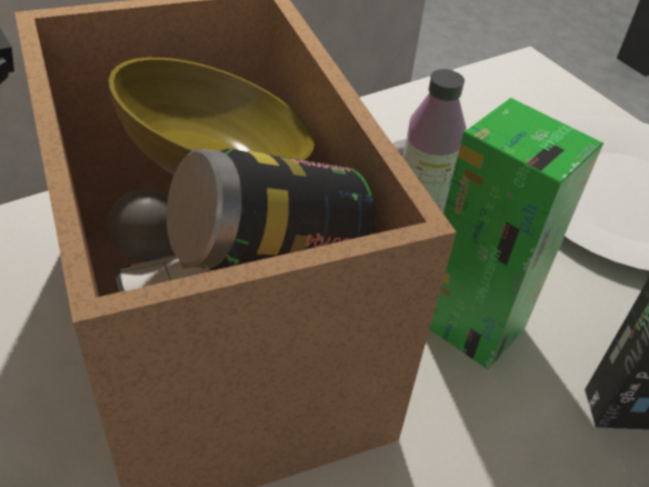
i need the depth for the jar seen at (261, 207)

about 38.2 centimeters

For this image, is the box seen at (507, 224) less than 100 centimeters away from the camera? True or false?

true

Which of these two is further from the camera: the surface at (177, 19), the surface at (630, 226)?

the surface at (630, 226)

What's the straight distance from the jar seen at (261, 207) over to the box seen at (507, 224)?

about 19.9 centimeters

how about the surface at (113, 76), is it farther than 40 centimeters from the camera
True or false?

true

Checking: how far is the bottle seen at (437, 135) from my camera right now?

about 63.2 centimeters

